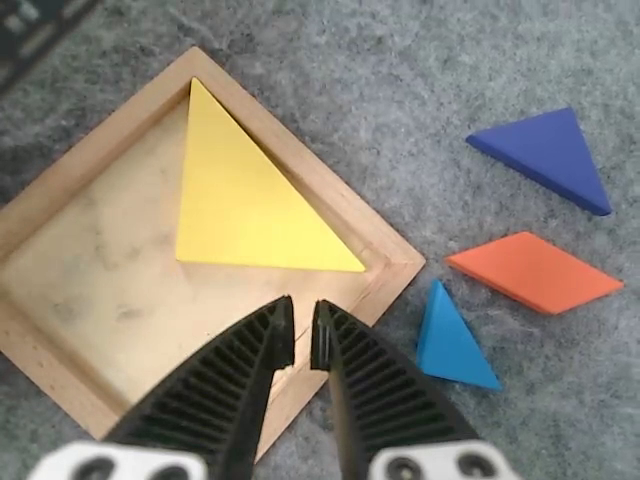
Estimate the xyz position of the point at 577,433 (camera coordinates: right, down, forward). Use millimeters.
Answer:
(98, 76, 178)

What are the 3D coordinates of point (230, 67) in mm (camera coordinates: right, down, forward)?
(-40, -70, 182)

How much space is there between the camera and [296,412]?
15.7cm

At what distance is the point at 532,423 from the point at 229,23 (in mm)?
200

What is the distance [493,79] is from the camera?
19.9 centimetres

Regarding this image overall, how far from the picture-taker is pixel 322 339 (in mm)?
118

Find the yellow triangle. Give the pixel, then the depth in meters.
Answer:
(239, 210), 0.163 meters

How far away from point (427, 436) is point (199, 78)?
147 millimetres

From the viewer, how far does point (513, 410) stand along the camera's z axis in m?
0.176

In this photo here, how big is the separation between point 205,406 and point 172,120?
0.395 ft

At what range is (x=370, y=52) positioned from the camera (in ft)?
0.631

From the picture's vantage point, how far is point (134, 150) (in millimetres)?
169

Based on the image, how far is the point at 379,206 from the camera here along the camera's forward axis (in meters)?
0.181

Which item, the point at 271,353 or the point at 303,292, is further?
the point at 303,292

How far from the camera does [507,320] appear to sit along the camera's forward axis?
0.590 ft

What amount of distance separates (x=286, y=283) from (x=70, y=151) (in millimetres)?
89

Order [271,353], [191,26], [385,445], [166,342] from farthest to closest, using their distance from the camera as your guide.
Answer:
[191,26] → [166,342] → [271,353] → [385,445]

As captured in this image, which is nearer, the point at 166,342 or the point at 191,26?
the point at 166,342
